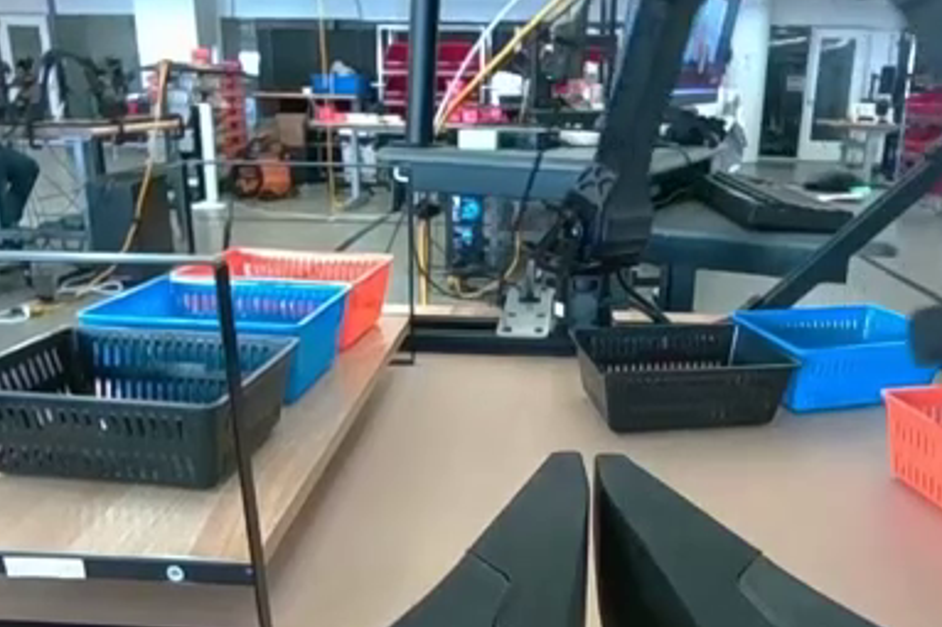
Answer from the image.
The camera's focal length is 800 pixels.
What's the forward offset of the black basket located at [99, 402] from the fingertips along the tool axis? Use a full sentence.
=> For the fingertips to be even with the black basket located at [99, 402], the arm must advance 27.4 centimeters.
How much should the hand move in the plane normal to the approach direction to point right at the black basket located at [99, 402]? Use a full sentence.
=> The sideways and vertical offset from the gripper's axis to the black basket located at [99, 402] is 22.6 centimeters to the left and 10.9 centimeters down.
